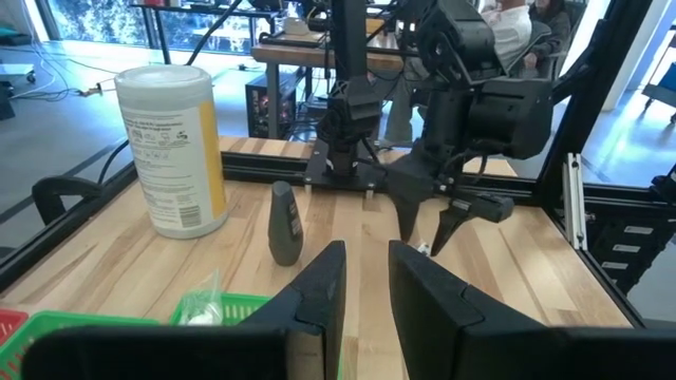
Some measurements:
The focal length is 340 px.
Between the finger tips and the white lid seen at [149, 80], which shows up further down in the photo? The finger tips are further down in the photo.
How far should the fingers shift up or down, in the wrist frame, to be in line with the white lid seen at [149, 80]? Looks like 0.044 metres up.
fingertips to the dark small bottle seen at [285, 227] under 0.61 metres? Yes
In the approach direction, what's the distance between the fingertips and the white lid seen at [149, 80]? 0.308 metres from the fingertips.
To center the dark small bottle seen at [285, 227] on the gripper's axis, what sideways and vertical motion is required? Move the gripper 0.076 metres left and 0.122 metres down.
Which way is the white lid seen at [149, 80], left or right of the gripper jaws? Left, that's it.
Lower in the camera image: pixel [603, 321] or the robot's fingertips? In the camera image, pixel [603, 321] appears lower than the robot's fingertips.
